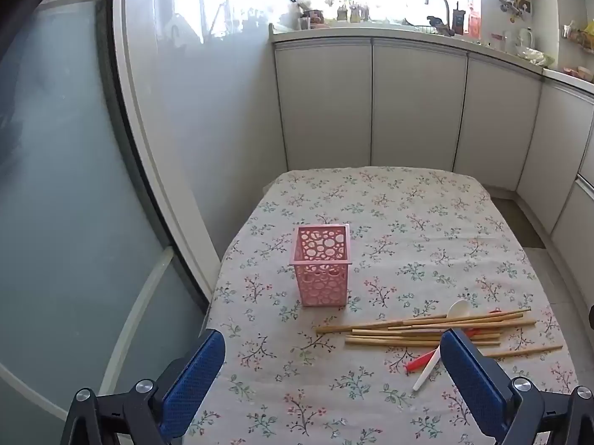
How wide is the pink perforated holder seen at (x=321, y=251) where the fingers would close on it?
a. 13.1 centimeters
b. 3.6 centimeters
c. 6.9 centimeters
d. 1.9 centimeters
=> c
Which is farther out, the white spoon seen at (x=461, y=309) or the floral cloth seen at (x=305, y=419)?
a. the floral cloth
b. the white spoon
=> b
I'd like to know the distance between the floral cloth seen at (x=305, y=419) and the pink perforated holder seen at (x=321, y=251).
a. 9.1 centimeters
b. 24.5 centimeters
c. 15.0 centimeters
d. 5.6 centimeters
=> b
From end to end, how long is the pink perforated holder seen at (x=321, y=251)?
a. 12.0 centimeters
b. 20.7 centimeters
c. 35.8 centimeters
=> a
